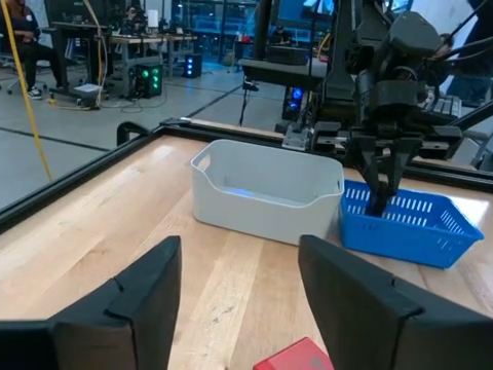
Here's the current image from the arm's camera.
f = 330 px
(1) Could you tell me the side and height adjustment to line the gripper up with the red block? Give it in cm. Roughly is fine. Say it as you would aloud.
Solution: five centimetres to the right, then fifteen centimetres down
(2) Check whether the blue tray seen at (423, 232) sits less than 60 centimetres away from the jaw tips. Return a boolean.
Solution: true
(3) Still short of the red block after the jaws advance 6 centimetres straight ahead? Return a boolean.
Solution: true
